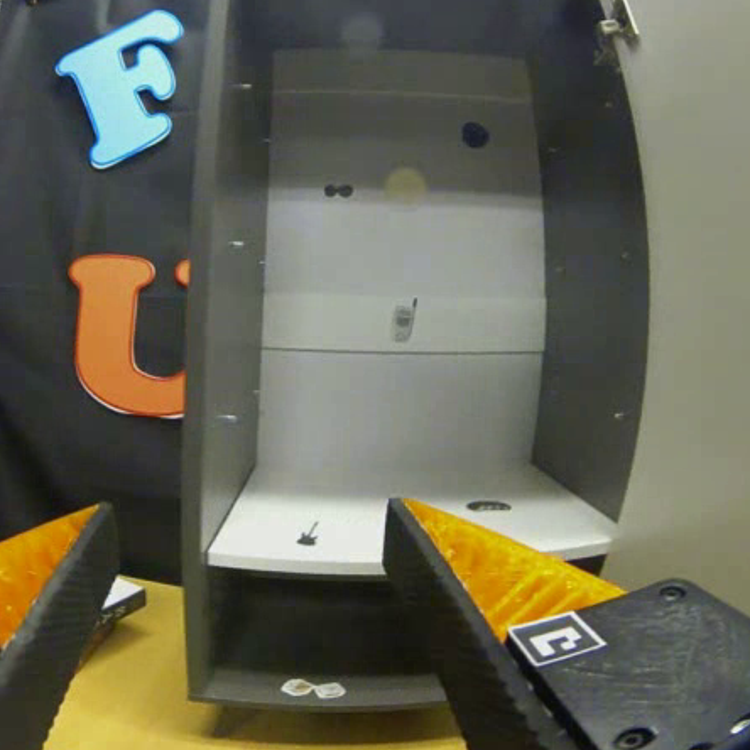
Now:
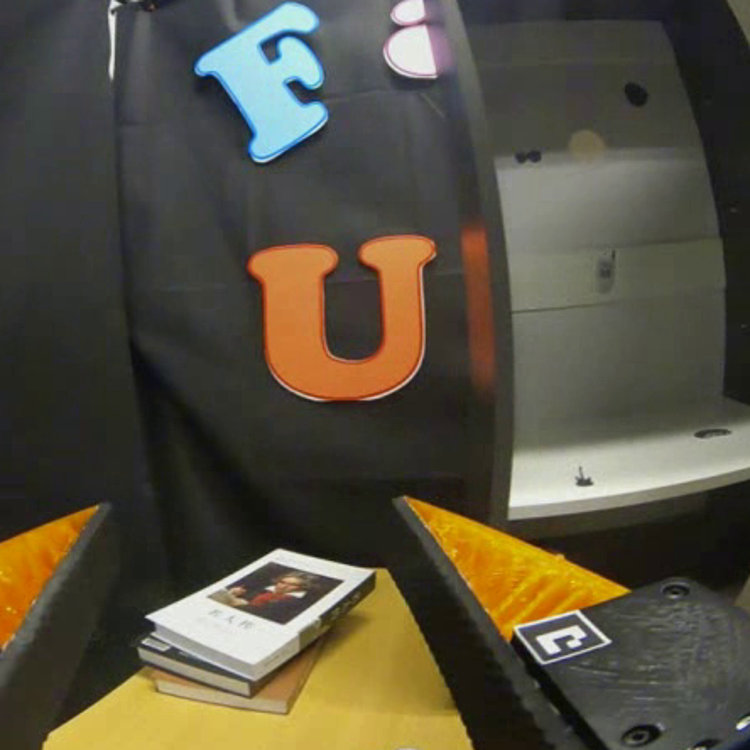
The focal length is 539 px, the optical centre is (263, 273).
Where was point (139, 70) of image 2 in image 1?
[5, 63]
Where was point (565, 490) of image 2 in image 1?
[282, 546]
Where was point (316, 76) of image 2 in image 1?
[168, 87]
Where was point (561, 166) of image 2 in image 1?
[373, 203]
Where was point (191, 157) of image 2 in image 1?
[35, 156]
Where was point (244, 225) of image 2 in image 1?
[72, 229]
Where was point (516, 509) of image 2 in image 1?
[216, 556]
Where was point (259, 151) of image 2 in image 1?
[99, 156]
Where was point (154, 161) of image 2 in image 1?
[0, 156]
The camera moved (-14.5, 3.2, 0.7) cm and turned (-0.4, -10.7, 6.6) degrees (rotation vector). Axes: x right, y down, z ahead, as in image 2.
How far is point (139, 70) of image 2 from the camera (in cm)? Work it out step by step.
Same point in image 1: (5, 63)
Lens distortion: too large to triangulate
Depth by eye ≈ 105.7 cm
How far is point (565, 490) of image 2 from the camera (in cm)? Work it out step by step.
Same point in image 1: (282, 546)
Lens distortion: too large to triangulate
Depth by eye ≈ 35.9 cm
